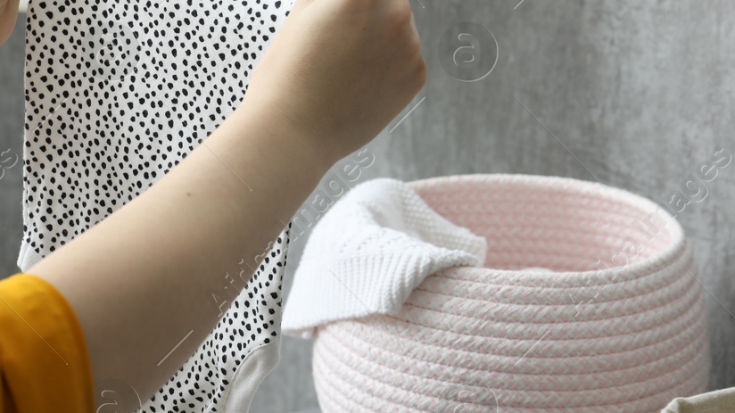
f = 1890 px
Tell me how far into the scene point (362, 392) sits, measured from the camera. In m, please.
1.296m
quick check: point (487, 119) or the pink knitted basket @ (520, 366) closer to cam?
the pink knitted basket @ (520, 366)
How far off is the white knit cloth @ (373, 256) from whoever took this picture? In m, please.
1.270m
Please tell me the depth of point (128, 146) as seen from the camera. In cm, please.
114.5cm
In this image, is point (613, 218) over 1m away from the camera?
yes
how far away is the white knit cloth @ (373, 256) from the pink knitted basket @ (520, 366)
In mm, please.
126mm
